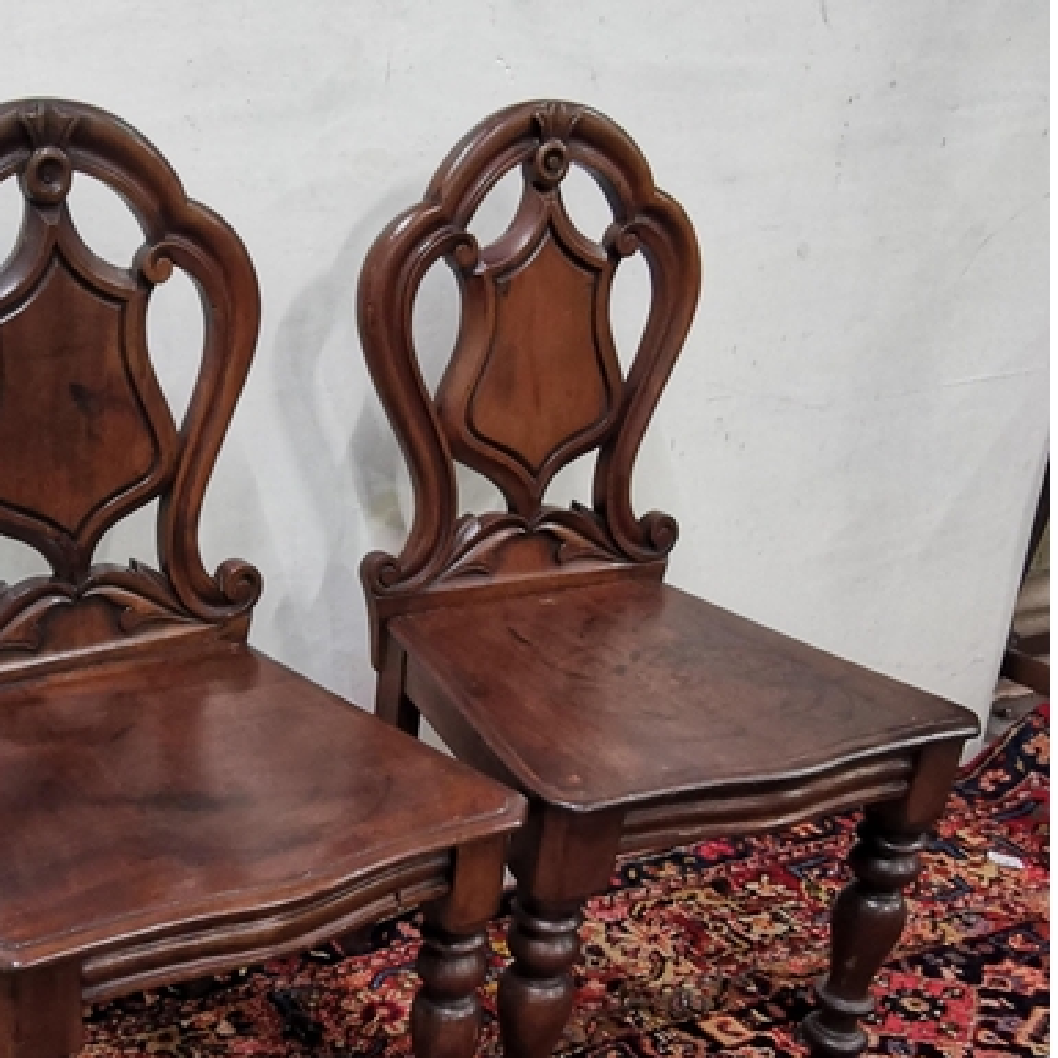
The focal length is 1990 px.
Query: Camera-wise, the pierced chair back near (48, 399) or the point at (600, 954), which is closer?
Result: the pierced chair back near (48, 399)
Query: Camera-wise, the chair seat near (171, 801) or the point at (974, 336), which is closer?
Result: the chair seat near (171, 801)
Query: Camera-wise, the point at (413, 166) or the point at (196, 880), which is closer?
Result: the point at (196, 880)
Query: I'd like to know the distance between the chair seat near (171, 801) and the point at (196, 880).
Result: 0.10 m
Query: Estimate the true distance between the point at (600, 954) and the pierced chair back near (48, 399).
Result: 0.84 m
